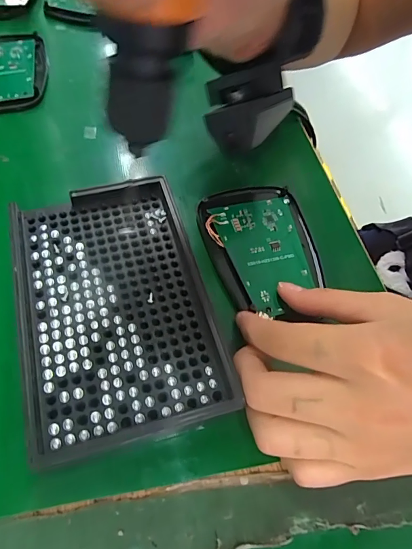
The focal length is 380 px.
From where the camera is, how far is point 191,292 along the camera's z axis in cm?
19.9

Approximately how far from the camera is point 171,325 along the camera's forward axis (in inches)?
7.42

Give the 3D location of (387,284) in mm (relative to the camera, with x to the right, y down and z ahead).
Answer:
(150, 8, 327)

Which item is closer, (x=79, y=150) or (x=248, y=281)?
(x=248, y=281)

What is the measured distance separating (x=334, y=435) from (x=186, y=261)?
4.24 inches

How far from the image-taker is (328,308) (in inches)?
7.55

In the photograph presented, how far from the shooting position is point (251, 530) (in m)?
0.161

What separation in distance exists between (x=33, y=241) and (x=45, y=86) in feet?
0.493

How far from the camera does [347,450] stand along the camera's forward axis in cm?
15.4

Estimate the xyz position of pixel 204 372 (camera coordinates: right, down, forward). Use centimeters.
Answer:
(-0.1, 4.5, 17.8)

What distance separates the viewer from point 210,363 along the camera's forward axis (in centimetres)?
18.1

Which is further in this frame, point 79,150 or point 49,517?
point 79,150

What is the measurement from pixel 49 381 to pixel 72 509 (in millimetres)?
53

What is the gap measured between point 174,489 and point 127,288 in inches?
3.73

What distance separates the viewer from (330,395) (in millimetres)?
151

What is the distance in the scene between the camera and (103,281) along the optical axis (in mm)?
196

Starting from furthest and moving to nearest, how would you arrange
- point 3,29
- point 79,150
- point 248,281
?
point 3,29, point 79,150, point 248,281

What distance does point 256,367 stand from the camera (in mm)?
171

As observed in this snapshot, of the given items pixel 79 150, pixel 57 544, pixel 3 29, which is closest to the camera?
pixel 57 544

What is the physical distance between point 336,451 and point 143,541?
0.085m

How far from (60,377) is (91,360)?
0.016 meters

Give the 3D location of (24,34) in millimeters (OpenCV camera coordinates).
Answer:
(-159, -211, 316)
